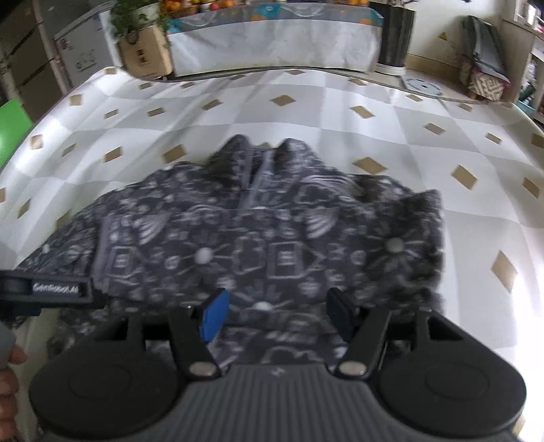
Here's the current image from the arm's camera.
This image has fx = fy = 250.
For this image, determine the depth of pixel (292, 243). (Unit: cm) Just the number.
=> 24.0
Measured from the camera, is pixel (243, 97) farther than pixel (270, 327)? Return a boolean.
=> true
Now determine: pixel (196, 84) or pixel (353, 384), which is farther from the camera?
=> pixel (196, 84)
